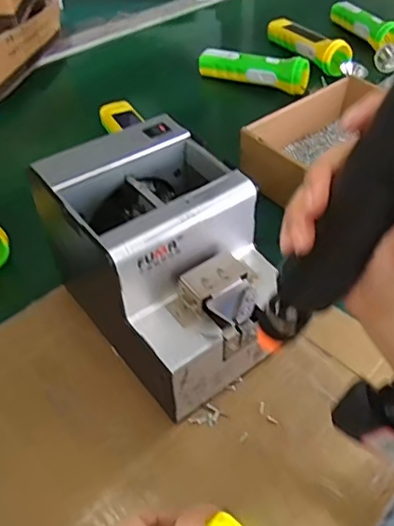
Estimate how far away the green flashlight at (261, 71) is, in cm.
76.5
